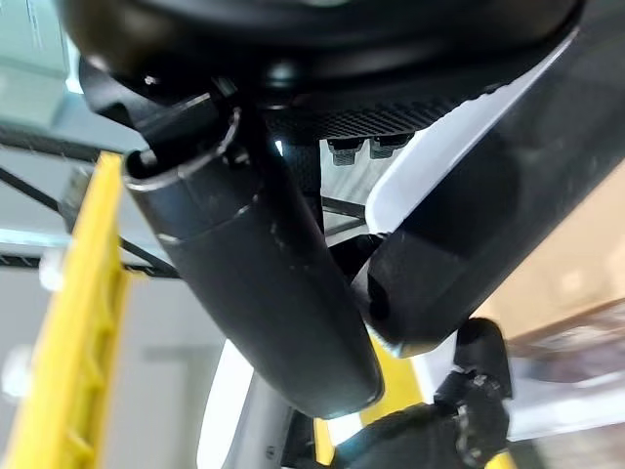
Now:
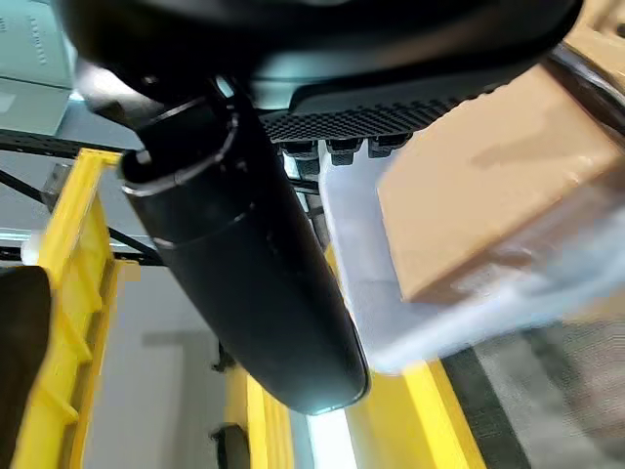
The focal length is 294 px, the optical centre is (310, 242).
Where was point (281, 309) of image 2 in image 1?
on the gripper
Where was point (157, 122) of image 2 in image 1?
on the gripper
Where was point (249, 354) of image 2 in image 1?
on the gripper
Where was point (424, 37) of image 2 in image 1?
on the gripper
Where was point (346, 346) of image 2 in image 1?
on the gripper
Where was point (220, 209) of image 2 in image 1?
on the gripper
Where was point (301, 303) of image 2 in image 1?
on the gripper
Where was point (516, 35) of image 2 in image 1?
on the gripper
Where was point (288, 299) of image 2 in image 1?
on the gripper
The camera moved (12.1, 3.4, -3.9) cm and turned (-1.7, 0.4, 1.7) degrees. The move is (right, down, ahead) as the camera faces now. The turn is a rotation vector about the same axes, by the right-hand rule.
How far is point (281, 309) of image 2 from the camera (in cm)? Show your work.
Same point in image 1: it moves with the camera, so can't triangulate
Depth by eye ≈ 7.0 cm
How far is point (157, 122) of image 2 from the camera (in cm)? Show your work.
Same point in image 1: it moves with the camera, so can't triangulate
Depth by eye ≈ 5.1 cm
